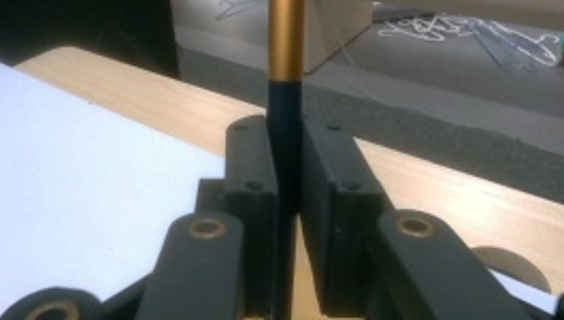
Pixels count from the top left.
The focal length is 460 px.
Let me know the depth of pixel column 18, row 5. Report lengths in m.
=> The depth is 1.019 metres.
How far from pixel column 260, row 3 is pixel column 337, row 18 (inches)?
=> Close to 31.3 inches.
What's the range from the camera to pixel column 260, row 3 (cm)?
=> Roughly 249.6 centimetres.
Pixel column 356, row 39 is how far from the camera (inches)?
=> It's about 80.7 inches away.
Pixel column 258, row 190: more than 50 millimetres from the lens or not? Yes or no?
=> yes
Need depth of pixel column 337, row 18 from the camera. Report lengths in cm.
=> 184.2 centimetres or so.
